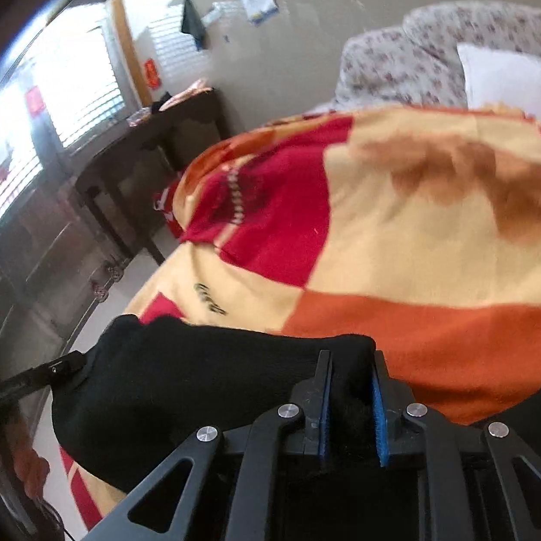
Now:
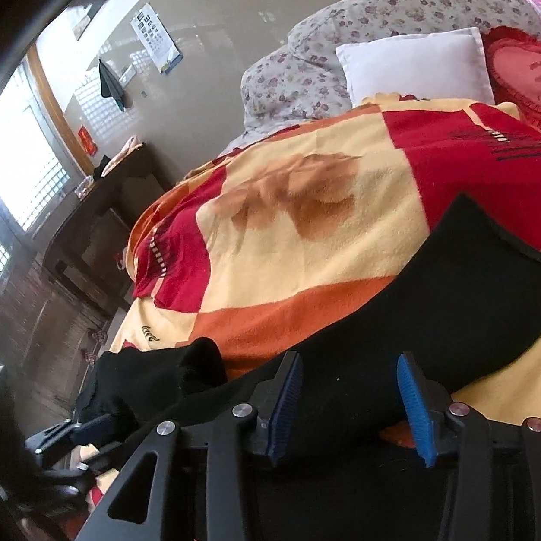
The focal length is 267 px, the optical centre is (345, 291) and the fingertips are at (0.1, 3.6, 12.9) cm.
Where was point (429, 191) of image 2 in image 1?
out of view
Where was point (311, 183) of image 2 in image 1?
[527, 175]
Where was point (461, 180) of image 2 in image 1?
out of view
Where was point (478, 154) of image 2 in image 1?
out of view
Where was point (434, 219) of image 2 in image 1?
out of view
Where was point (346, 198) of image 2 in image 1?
out of view
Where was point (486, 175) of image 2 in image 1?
out of view
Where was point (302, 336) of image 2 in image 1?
[503, 368]
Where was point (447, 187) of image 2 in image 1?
out of view
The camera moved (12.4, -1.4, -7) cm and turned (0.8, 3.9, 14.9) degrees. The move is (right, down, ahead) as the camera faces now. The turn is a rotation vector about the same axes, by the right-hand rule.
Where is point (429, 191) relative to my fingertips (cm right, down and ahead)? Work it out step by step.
Match in image 1: out of view, so can't triangulate
Depth by eye ≈ 18.9 cm
Right of the camera ≈ 6.5 cm
Down from the camera ≈ -7.7 cm
From the fingertips = (right, down, depth) − fingertips = (6.5, -7.7, 18.9) − (0.1, 3.6, 12.9) = (6.4, -11.3, 6.0) cm
Between the fingers? no
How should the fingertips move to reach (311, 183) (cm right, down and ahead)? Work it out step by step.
Match in image 1: (527, 175)
Lens distortion: too large to triangulate
Depth by eye ≈ 22.4 cm
Right of the camera ≈ -3.0 cm
Down from the camera ≈ -9.7 cm
From the fingertips = (right, down, depth) − fingertips = (-3.0, -9.7, 22.4) − (0.1, 3.6, 12.9) = (-3.1, -13.3, 9.5) cm
Between the fingers? no
